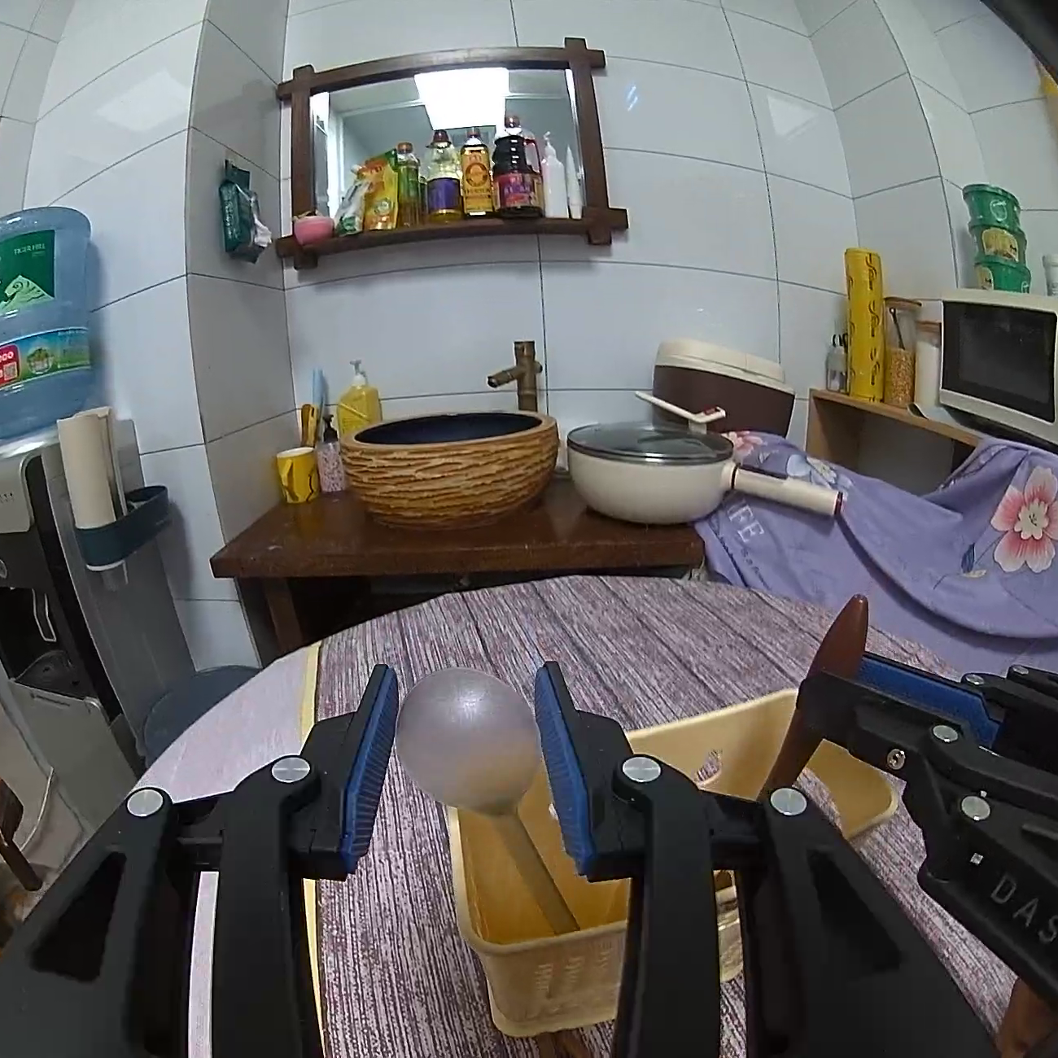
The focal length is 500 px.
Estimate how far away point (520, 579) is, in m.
0.743
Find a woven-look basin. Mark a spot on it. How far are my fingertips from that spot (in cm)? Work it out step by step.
Where the fingertips would meet: at (468, 678), depth ≈ 13.1 cm
Woven-look basin: at (450, 465), depth ≈ 70.4 cm
Ahead = object depth - fingertip depth = 70.4 - 13.1 = 57.3 cm
Right of the fingertips ≈ -2.7 cm
Down from the fingertips ≈ -15.2 cm
Straight-line distance = sqrt(ahead^2 + right^2 + down^2) = sqrt(57.3^2 + (-2.7)^2 + (-15.2)^2) = 59.3 cm
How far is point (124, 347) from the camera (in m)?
0.677
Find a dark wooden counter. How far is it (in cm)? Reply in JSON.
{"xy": [454, 546], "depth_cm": 72.2}
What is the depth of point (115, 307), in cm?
64.7
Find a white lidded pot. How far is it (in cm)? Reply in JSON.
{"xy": [649, 477], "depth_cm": 67.5}
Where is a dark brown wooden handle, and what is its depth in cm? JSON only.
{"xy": [832, 660], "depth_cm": 10.7}
